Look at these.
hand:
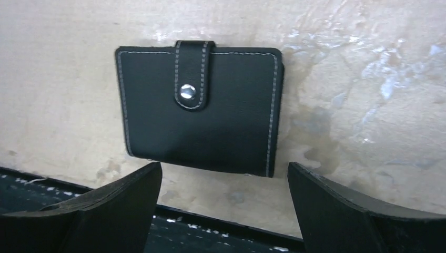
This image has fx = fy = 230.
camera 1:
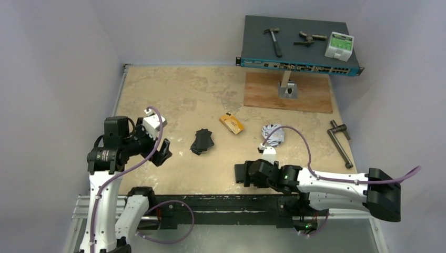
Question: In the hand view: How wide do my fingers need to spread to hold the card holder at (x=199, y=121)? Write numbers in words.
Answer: Ten centimetres.

